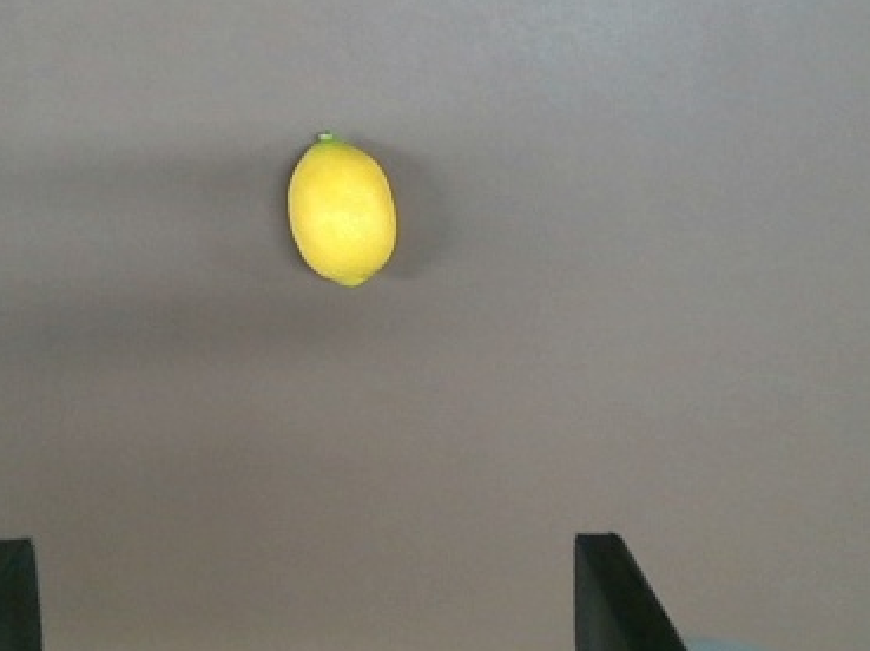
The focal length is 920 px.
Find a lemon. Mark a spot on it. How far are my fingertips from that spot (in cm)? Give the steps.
Where the fingertips would meet: at (308, 548), depth ≈ 16.4 cm
Lemon: at (340, 187), depth ≈ 53.1 cm
Forward = object depth − fingertip depth = 53.1 − 16.4 = 36.7 cm
Right of the fingertips ≈ -0.6 cm
Down from the fingertips ≈ -7.6 cm
Straight-line distance = √(forward² + right² + down²) = √(36.7² + (-0.6)² + (-7.6)²) = 37.5 cm
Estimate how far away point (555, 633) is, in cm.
62.0
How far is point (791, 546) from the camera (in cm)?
59.9
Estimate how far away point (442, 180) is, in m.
0.57
